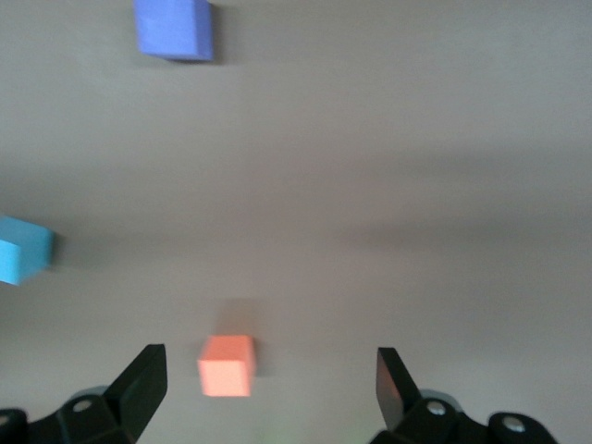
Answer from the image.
Operator: In the image from the wrist camera, what shift lines the gripper up on the blue block at (173, 28)? In centimeters, please.
Robot: left by 11.3; up by 23.3
Operator: how far do the fingers have to go forward to get to the blue block at (173, 28)
In centimeters, please. Digits only.
Robot: 22.5
